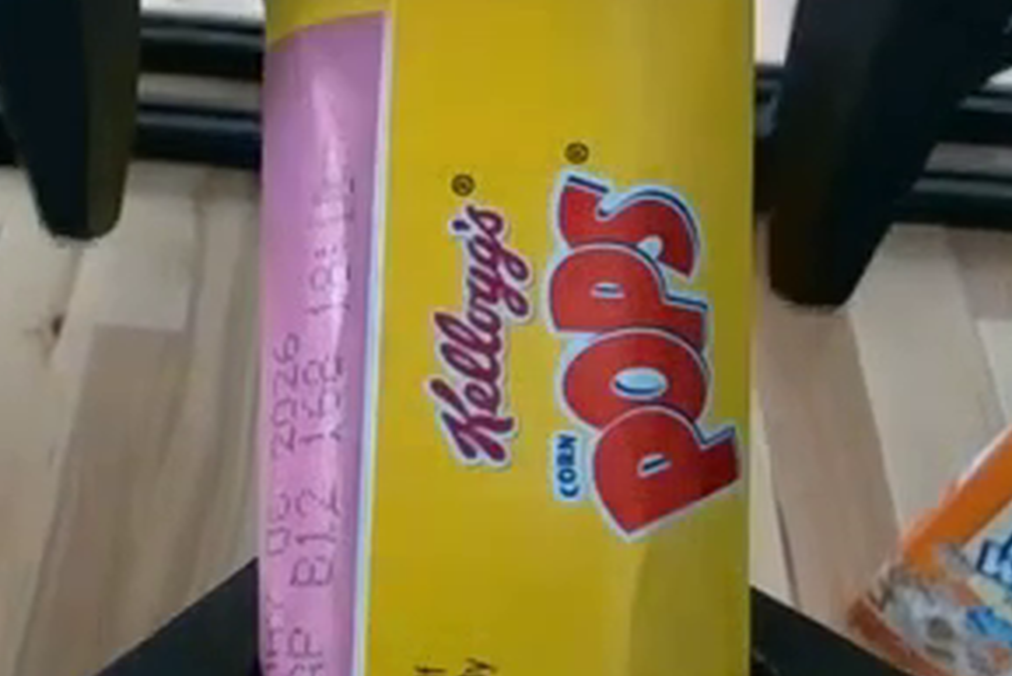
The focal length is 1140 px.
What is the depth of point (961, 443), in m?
0.429
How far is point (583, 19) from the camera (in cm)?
8.2
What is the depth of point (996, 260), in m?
0.484
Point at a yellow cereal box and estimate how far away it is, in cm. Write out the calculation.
Position in the image: (506, 89)
Edge pixels: (260, 439), (743, 437)
Apparent size = √((743 - 260)² + (439 - 437)²) = 483 px
True size ≈ 3.4 cm
Distance = focal length · true size / apparent size = 1140 · 3.4 / 483 = 8.0 cm
